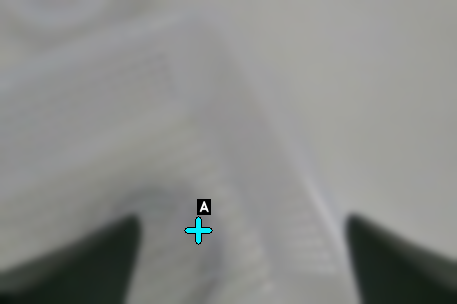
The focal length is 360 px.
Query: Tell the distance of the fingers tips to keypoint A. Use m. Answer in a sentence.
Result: Measured from the fingertips, keypoint A is 0.181 m away.
